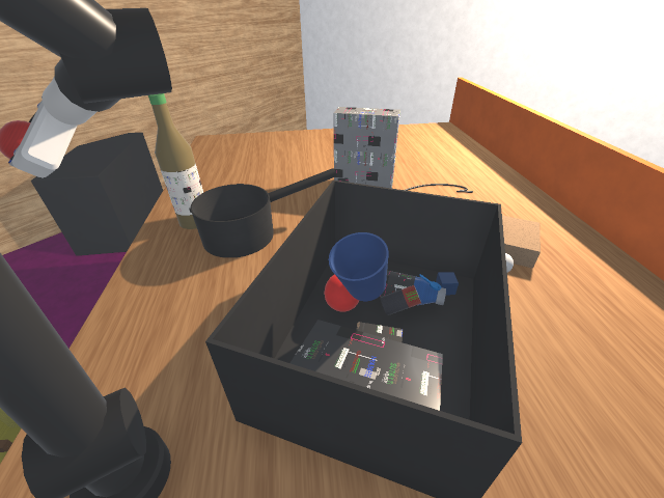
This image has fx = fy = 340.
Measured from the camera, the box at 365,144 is 0.892 metres away.
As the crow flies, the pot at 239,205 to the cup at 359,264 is 0.416 metres.
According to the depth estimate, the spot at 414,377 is 0.439 metres from the camera.
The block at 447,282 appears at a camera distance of 0.612 metres.
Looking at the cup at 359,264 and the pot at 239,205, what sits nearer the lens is the cup.
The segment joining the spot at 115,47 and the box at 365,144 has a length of 0.671 metres.
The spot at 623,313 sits 0.590 metres from the camera.
